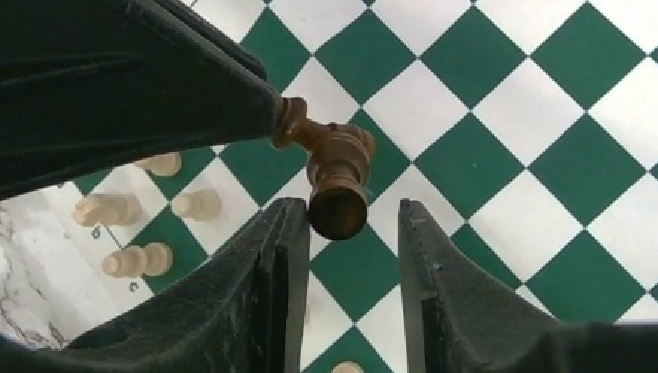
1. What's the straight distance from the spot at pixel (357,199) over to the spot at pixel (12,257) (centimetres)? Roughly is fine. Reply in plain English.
Straight-line distance, the spot at pixel (357,199) to the spot at pixel (12,257): 30 cm.
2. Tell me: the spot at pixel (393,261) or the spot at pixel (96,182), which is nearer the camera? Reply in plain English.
Of the spot at pixel (393,261) and the spot at pixel (96,182), the lower depth value goes to the spot at pixel (393,261).
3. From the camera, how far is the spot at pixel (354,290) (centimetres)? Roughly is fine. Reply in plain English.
The spot at pixel (354,290) has a depth from the camera of 32 cm.
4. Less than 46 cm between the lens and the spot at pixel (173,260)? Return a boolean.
True
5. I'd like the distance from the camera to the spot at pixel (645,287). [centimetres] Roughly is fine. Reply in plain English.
The scene depth at the spot at pixel (645,287) is 27 cm.
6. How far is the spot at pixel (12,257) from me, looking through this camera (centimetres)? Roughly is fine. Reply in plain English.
In this image, the depth of the spot at pixel (12,257) is roughly 38 cm.
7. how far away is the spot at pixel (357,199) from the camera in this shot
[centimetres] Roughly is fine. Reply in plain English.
In camera coordinates, the spot at pixel (357,199) has a depth of 15 cm.
